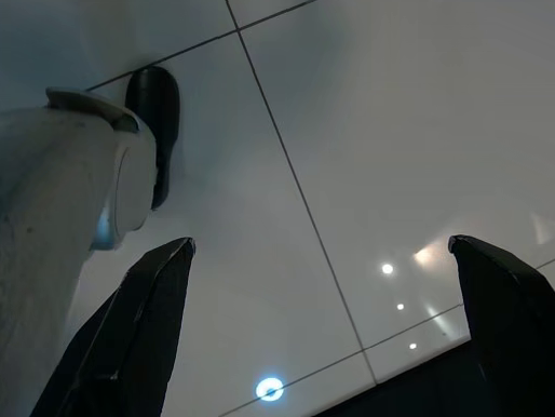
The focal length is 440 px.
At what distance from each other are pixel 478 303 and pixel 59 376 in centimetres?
8.5

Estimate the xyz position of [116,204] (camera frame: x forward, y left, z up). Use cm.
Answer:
(26.0, 9.5, 0.3)

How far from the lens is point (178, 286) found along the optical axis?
0.102 meters

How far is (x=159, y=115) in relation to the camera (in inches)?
21.88

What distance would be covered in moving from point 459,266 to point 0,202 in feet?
0.429

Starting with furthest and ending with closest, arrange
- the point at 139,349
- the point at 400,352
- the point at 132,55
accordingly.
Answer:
1. the point at 400,352
2. the point at 132,55
3. the point at 139,349

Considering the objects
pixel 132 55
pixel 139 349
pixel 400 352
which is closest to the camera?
pixel 139 349

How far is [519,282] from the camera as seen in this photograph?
84 mm

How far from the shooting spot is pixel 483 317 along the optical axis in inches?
3.84

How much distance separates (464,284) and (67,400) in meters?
0.088

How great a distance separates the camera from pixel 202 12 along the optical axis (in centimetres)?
55.4

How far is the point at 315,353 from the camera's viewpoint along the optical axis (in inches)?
29.82

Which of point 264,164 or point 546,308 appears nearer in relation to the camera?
point 546,308

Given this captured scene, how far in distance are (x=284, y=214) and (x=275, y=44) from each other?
242 millimetres

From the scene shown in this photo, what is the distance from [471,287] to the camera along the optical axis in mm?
104

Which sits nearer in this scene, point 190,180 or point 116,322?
point 116,322

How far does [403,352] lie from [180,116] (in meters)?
0.548

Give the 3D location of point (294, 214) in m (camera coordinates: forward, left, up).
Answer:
(0.662, -0.025, -0.008)

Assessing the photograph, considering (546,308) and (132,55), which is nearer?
(546,308)

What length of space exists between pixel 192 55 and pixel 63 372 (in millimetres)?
549

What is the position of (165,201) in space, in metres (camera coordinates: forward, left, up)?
(0.610, 0.154, 0.011)

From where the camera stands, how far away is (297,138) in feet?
2.026

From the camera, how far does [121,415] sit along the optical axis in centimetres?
7.0
